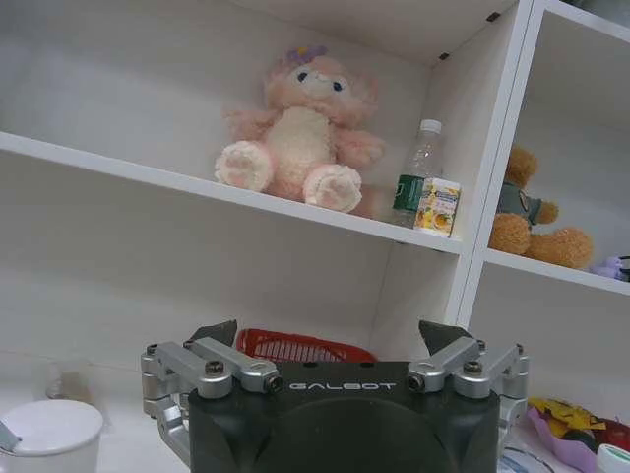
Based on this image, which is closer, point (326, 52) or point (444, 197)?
point (444, 197)

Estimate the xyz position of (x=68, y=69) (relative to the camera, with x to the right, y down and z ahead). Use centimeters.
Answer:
(-39.9, -28.1, 63.1)

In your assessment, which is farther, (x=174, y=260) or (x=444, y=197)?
(x=174, y=260)

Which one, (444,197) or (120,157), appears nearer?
(444,197)

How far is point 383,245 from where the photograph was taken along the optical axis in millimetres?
746

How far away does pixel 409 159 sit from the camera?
60.7cm

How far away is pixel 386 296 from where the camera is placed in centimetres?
72.3

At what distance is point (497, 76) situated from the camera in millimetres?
516

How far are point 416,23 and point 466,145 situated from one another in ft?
0.71

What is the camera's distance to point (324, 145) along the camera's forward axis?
0.58m

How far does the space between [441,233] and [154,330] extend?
0.51 meters

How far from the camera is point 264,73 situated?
68.3cm

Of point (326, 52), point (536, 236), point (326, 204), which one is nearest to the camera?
point (326, 204)

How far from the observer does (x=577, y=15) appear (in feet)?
1.70

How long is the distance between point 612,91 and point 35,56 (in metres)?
0.97

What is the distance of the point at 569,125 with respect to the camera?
2.600ft

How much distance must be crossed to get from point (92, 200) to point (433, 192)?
554 mm

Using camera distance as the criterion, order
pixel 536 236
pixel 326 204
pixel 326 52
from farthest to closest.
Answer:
1. pixel 326 52
2. pixel 536 236
3. pixel 326 204

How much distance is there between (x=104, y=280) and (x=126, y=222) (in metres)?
0.11

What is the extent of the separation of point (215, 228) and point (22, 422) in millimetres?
405

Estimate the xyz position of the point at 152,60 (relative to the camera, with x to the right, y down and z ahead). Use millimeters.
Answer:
(-268, -304, 650)

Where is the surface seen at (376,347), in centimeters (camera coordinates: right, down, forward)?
(12.2, 19.9, 71.2)

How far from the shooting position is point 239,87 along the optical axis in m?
0.68
